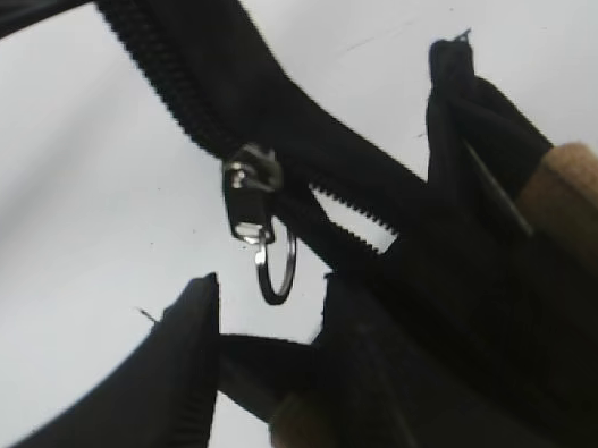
<question>Based on this photo, what's the distance between the surface at (x=490, y=327) and the surface at (x=142, y=16), in meters?</question>
<answer>A string stretched from the surface at (x=490, y=327) to the surface at (x=142, y=16) would measure 0.085 m.</answer>
<question>Depth of the surface at (x=424, y=208) from the viewer, in meters?</question>
<answer>Seen from the camera, the surface at (x=424, y=208) lies at a depth of 0.112 m.</answer>
<question>The surface at (x=397, y=208) is how far from the camera, in meters?</question>
<answer>From the lens, the surface at (x=397, y=208) is about 0.111 m away.</answer>
<question>Can you tell how far the surface at (x=142, y=16) is from the camera, in meters?</question>
<answer>Relative to the camera, the surface at (x=142, y=16) sits at a depth of 0.082 m.</answer>
<question>Which has the larger distance to the camera, the surface at (x=490, y=327) or the surface at (x=43, y=234)?</question>
<answer>Looking at the surface at (x=490, y=327) and the surface at (x=43, y=234), the one further back is the surface at (x=43, y=234).</answer>
<question>In the actual world, the surface at (x=397, y=208) is how far from the surface at (x=129, y=187), in meters?</question>
<answer>The 3D distance between the surface at (x=397, y=208) and the surface at (x=129, y=187) comes to 0.274 m.</answer>
